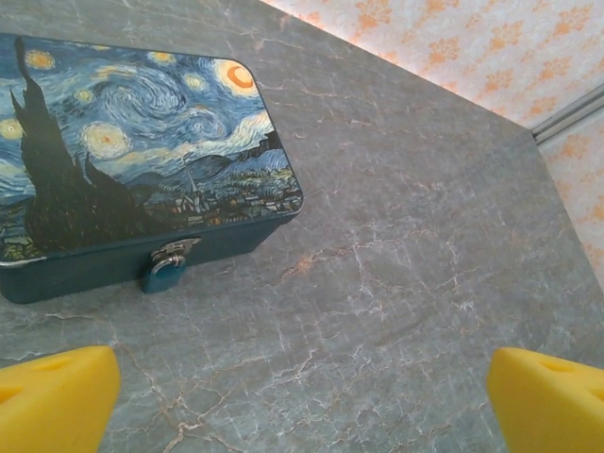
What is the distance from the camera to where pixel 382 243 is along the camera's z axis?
0.380 meters

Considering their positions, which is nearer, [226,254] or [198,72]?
[198,72]

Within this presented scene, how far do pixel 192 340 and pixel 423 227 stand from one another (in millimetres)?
288

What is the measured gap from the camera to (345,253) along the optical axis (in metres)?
0.349

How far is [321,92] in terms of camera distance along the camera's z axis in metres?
0.437

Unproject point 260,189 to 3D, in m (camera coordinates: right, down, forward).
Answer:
(-0.023, -0.024, 0.234)

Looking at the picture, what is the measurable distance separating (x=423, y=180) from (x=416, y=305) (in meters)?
0.173

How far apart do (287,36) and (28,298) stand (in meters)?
0.393

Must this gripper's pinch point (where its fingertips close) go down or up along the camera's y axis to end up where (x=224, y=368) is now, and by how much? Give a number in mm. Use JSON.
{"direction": "down", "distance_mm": 61}

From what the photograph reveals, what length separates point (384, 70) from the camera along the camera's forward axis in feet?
1.761

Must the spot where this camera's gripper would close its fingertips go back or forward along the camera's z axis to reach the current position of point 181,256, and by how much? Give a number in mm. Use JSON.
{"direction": "forward", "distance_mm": 133}

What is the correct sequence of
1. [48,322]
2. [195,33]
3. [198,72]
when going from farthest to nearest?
[195,33], [198,72], [48,322]

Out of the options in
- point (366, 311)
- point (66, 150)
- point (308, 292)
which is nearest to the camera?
point (66, 150)

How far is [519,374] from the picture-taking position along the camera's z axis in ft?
0.266

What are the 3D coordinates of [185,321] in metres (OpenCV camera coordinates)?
(-0.076, 0.064, 0.251)

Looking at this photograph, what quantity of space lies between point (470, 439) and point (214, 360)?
247 mm

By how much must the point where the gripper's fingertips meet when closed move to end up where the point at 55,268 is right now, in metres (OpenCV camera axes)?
(-0.115, -0.015, 0.080)

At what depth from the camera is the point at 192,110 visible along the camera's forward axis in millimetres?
233

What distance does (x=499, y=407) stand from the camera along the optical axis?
89mm

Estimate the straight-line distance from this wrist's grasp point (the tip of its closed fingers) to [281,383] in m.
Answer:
0.190

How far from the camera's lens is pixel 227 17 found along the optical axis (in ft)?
1.345

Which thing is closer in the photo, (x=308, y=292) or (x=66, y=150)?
(x=66, y=150)

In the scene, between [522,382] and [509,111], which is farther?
[509,111]

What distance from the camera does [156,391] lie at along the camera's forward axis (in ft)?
0.738

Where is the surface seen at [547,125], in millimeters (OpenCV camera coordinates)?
(515, -210, 756)

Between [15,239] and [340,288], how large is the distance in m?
0.238

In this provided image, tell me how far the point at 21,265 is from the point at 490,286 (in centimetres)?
45.5
